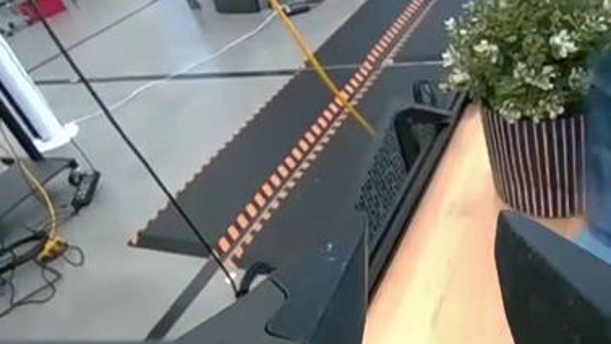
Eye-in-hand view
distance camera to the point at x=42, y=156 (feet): 9.8
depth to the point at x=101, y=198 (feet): 8.5
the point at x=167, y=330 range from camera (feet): 5.7
